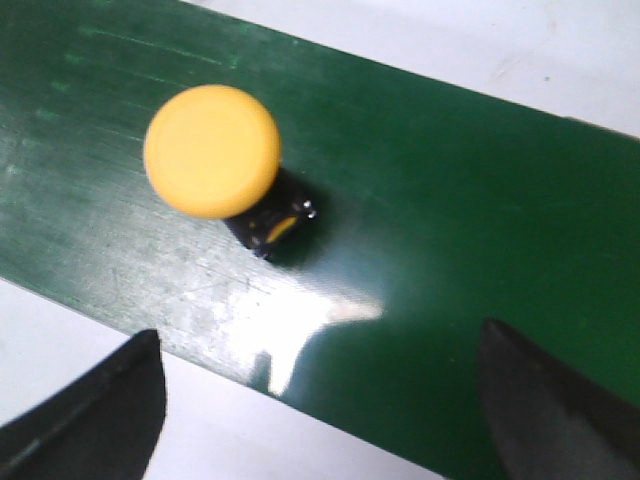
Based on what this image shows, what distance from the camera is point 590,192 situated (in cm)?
18.8

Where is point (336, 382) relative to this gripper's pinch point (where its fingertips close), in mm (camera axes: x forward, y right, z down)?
(66, 4, 25)

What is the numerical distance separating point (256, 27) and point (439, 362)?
16.0 centimetres

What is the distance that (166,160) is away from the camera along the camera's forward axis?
12.6 cm

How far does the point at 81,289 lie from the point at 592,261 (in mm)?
199

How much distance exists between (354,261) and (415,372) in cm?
4.7

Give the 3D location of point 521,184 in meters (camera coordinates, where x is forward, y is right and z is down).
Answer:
(0.191, 0.077, -0.018)

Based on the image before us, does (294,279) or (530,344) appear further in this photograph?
(294,279)

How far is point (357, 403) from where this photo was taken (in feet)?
0.594

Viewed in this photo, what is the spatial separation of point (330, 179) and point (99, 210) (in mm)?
98

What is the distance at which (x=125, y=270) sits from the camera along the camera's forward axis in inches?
7.90

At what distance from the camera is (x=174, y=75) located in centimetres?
21.6

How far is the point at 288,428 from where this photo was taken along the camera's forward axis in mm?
246

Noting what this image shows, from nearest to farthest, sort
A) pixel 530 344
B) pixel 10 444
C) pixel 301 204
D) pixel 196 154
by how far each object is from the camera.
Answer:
pixel 10 444 < pixel 530 344 < pixel 196 154 < pixel 301 204

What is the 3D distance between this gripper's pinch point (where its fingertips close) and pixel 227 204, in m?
0.046

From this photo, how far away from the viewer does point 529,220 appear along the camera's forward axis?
0.618 feet

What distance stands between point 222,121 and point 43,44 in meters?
0.154

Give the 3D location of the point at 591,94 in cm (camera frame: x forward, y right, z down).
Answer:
(26.6, 14.4, -7.3)

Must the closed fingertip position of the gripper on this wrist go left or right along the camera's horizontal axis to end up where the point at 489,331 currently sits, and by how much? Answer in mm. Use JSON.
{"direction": "right", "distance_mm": 36}

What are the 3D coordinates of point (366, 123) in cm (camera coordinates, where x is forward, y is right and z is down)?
(20.3, 1.8, -4.4)

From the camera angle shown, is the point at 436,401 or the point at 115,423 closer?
the point at 115,423

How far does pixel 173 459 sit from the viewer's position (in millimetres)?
245

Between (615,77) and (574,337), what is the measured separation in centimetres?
16.4

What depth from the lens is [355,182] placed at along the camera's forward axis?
0.198 meters

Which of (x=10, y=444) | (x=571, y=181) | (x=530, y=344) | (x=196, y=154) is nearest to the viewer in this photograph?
(x=10, y=444)

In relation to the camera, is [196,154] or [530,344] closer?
[530,344]

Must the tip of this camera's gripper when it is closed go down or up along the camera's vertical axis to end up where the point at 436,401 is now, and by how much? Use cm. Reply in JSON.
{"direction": "down", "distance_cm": 3.0}
